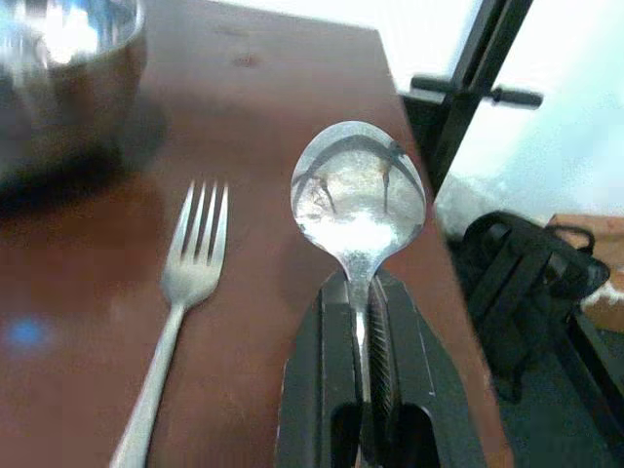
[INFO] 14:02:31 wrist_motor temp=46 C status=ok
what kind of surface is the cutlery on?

brown tabletop

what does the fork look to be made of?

metal

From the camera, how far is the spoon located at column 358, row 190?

0.125 m.

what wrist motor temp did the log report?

The log reported a wrist motor temp of 46 C.

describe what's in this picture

A dark gripper holds a shiny spoon over a brown table, with a fork to its left, a metallic bowl at the upper left and a black bag on the floor to the right.

